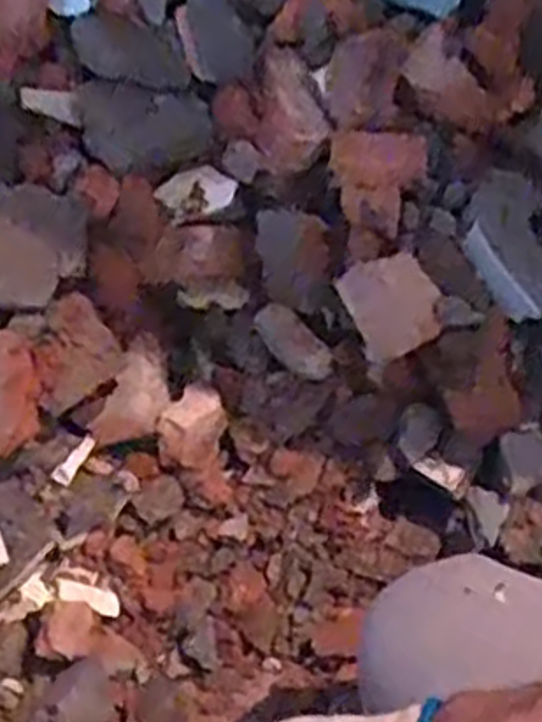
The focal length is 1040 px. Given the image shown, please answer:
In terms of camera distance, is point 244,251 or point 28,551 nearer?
point 28,551

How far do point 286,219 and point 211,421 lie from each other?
0.16m

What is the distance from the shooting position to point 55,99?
0.78 m

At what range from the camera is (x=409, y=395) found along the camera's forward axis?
31.14 inches

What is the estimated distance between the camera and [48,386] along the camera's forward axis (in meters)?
0.74

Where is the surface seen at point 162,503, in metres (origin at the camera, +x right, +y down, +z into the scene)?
(-0.085, 0.112, 0.806)

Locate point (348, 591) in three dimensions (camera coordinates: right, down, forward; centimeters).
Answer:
(6.1, 18.4, 81.6)

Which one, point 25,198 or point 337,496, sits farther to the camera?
point 337,496

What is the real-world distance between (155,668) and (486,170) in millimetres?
456

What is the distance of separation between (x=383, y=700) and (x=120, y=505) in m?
0.32

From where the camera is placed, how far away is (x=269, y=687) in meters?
0.79

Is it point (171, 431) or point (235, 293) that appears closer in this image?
point (171, 431)

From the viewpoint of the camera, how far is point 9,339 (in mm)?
708

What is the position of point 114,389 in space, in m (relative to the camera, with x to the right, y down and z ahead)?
(-0.116, 0.023, 0.785)

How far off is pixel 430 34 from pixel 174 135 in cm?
19.9

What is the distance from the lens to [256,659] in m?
0.80

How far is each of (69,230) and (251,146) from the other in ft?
0.49

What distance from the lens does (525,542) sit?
2.476ft

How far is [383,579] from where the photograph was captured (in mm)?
816

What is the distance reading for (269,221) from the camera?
2.677 feet

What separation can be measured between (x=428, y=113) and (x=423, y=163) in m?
0.04
